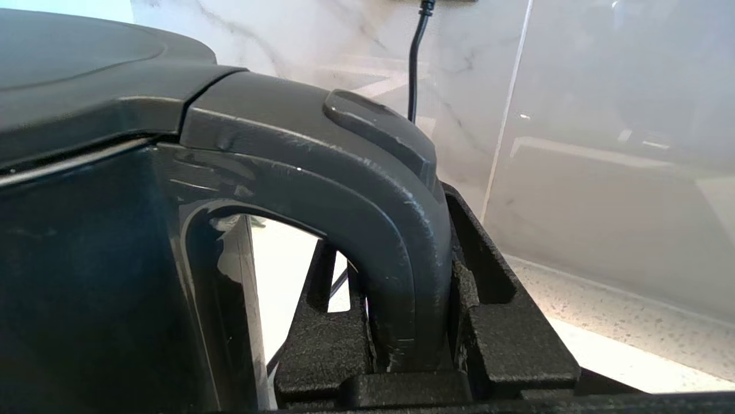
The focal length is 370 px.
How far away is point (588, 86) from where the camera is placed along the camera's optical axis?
27.0 cm

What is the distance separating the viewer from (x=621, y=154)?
10.89 inches

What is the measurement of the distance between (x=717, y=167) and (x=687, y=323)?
0.130 meters

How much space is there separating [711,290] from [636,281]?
1.87 inches

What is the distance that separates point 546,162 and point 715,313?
0.175m

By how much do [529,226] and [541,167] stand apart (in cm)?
5.7

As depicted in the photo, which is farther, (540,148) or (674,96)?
(540,148)

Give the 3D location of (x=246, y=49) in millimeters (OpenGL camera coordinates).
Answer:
(-138, 179, -410)

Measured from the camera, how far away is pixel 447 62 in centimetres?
31.2

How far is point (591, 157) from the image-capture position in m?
0.287

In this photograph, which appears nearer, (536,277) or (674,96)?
(674,96)

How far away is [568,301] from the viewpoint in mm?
329

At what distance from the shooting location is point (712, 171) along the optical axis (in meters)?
0.254

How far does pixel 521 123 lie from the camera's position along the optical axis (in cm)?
30.3

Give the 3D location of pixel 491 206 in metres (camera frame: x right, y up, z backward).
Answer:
(0.115, 0.003, -0.345)

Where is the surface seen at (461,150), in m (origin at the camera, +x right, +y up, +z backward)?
(0.084, 0.054, -0.337)

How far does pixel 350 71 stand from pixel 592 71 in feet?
0.679

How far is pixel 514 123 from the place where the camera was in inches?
12.03

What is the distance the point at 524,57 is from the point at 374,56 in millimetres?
132

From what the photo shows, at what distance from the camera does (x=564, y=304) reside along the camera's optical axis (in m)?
0.329
